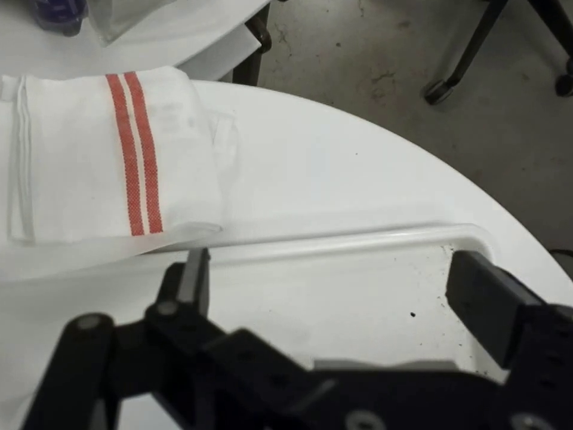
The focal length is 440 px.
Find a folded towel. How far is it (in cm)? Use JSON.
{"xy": [71, 161], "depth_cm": 32.5}
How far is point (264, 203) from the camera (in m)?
0.388
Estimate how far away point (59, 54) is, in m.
0.593
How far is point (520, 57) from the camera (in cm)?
140.0
